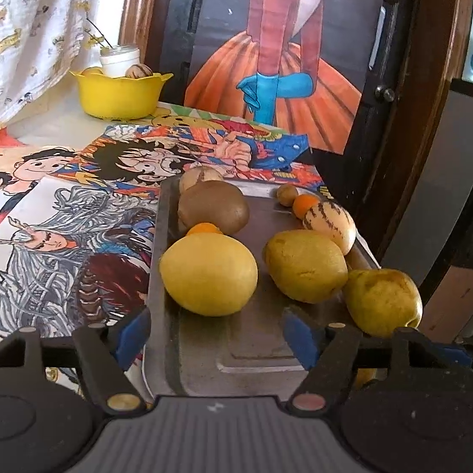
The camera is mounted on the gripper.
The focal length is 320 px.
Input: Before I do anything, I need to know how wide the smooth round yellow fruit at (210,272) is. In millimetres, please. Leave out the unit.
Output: 60
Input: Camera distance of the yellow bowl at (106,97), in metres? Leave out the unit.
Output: 0.543
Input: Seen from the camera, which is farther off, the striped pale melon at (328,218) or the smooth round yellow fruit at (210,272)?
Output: striped pale melon
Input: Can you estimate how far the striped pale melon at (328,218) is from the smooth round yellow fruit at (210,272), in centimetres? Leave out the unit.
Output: 14.4
